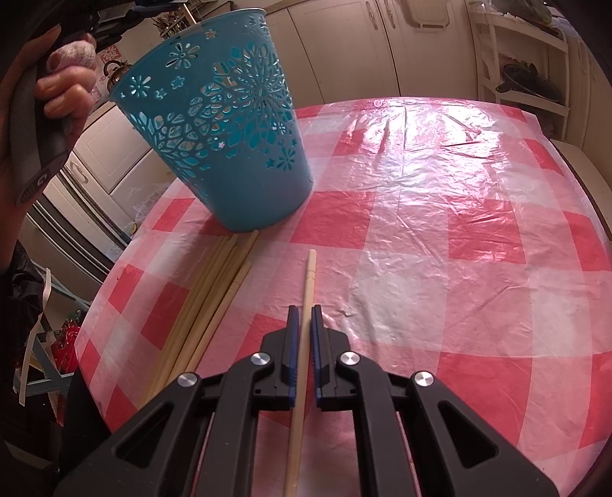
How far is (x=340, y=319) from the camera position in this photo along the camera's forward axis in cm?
12.5

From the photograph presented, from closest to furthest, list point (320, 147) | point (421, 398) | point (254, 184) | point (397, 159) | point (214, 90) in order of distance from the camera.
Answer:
1. point (421, 398)
2. point (214, 90)
3. point (254, 184)
4. point (397, 159)
5. point (320, 147)

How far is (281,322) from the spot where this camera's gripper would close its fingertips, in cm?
1.7

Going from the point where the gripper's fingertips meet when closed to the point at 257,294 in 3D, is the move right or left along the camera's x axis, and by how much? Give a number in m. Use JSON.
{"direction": "left", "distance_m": 0.033}

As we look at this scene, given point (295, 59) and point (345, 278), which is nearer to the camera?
point (345, 278)

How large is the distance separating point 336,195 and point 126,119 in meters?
1.225

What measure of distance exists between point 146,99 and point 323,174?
0.163 metres

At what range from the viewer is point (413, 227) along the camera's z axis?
5.64 inches

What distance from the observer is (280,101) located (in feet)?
0.437

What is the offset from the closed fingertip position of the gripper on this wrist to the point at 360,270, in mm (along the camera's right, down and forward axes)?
(31, -28, 10)

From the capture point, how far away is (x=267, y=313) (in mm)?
142

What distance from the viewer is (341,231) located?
16.2cm

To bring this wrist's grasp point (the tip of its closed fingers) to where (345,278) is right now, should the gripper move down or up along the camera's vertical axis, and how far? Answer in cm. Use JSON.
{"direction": "up", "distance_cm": 2.3}

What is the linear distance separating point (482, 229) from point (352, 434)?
14.2 cm

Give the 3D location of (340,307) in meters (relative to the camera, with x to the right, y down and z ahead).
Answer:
(0.020, 0.029, 0.129)

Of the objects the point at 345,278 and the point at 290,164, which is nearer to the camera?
the point at 345,278

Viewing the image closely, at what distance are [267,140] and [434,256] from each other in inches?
5.05

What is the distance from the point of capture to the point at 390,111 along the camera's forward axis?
0.823 ft

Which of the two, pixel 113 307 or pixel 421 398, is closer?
pixel 421 398

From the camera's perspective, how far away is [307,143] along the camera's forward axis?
257 mm

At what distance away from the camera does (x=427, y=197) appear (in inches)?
6.04

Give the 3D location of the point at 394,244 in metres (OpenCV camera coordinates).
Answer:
(0.056, -0.007, 0.141)

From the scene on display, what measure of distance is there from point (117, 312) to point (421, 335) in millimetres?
285

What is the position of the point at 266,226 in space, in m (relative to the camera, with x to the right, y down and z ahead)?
(-0.033, -0.025, 0.190)

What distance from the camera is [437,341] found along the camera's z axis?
9.7 cm

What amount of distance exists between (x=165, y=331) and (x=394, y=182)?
0.725ft

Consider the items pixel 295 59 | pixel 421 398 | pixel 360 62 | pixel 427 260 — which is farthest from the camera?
pixel 295 59
